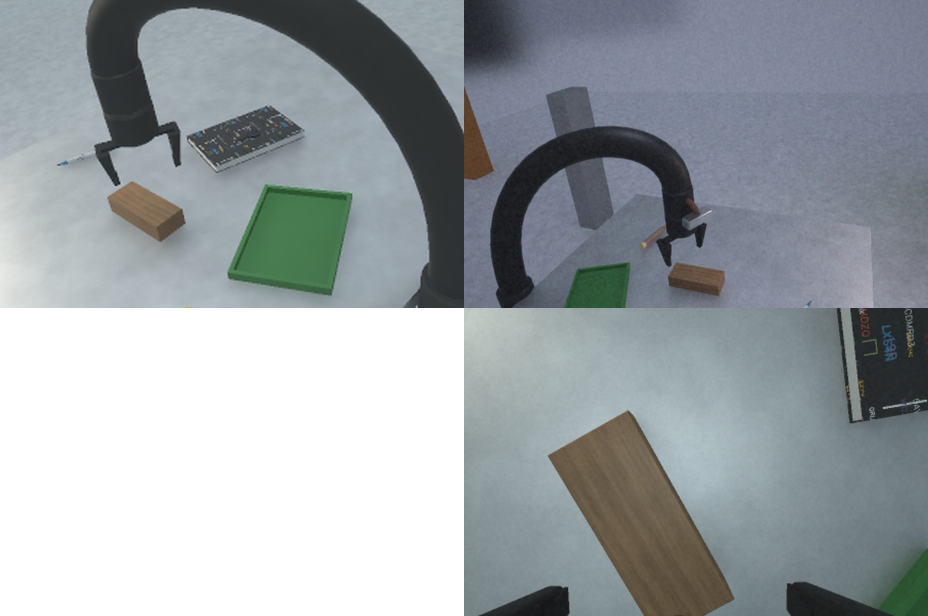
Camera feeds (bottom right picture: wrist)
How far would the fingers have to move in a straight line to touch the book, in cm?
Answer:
22.9 centimeters
